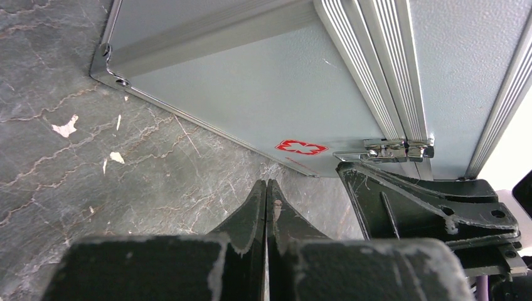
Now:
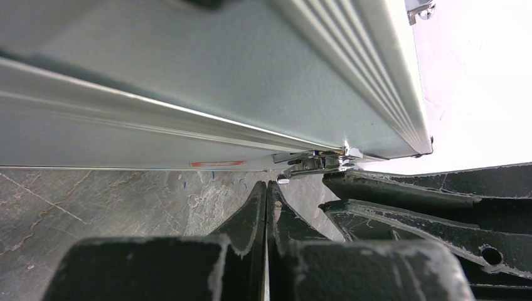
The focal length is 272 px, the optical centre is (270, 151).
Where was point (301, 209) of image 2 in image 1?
[331, 210]
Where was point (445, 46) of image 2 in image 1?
hidden
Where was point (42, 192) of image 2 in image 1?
[182, 122]
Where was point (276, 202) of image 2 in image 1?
on the gripper
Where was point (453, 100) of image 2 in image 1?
hidden
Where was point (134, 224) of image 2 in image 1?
[226, 171]
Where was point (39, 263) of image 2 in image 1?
[172, 174]
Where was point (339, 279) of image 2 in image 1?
on the gripper
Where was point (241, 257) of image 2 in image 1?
on the gripper
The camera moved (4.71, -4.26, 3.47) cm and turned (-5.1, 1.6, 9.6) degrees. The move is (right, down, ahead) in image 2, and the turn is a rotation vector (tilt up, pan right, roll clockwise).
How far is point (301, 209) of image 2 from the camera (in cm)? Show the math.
In image 1: (331, 210)
Lens distortion: small
Without the rotation = (331, 210) rotated by (5.1, -1.6, -9.6) degrees = (329, 175)
Parallax in y = 175 - 209 = -34 px
Pixels from centre = 175 - 151 = 24 px
Depth = (focal length * move down - pixels from centre * move ahead) / parallax = (272 * (-4.26) - 24 * 3.47) / (-34) = (-1158.72 - 83.28) / (-34) = -1242 / (-34) = 36.5 cm
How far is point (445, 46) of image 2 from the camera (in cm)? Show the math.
In image 1: hidden, so can't triangulate
Estimated depth ≈ 51.2 cm
